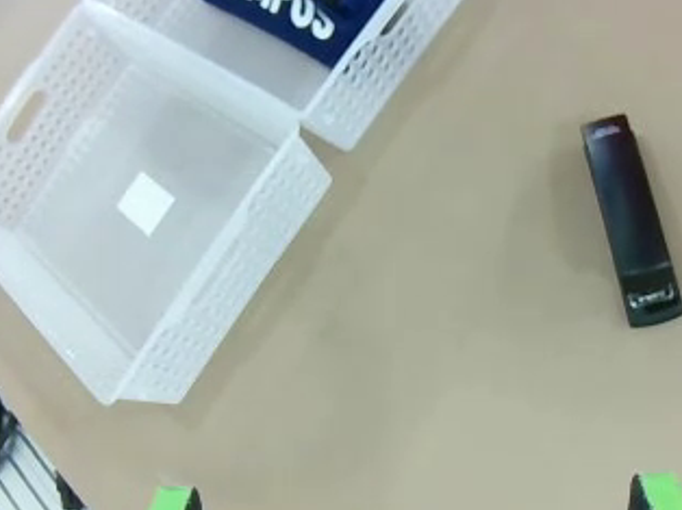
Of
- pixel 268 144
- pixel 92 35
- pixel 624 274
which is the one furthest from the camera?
pixel 92 35

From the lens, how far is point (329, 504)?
468 millimetres

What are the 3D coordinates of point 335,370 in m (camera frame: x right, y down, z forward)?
(-0.004, 0.072, 0.496)

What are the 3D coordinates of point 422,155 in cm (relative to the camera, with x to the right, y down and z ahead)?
(5.4, -6.6, 52.0)

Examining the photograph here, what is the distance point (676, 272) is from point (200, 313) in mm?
294

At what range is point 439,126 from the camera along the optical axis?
20.52 inches

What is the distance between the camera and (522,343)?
0.448 m

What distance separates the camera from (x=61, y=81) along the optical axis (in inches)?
25.45

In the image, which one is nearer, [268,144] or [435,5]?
[435,5]

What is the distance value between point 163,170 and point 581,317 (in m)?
0.347

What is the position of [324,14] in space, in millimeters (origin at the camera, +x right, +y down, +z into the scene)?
(-13, -166, 528)

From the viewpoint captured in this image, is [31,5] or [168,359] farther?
[31,5]

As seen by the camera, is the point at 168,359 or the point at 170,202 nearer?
the point at 168,359

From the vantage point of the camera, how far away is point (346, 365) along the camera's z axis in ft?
1.622

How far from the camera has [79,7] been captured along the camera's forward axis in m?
0.629

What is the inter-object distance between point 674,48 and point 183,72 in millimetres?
357

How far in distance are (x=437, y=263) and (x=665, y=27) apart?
21.7 cm

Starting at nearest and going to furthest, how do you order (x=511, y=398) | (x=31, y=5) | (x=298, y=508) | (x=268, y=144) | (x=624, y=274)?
1. (x=624, y=274)
2. (x=511, y=398)
3. (x=298, y=508)
4. (x=268, y=144)
5. (x=31, y=5)

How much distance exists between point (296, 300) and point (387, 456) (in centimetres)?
12.4

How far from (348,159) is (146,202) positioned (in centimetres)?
17.5

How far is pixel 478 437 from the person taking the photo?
1.449ft

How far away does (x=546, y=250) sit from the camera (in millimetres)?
461

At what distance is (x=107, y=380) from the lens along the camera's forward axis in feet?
1.650
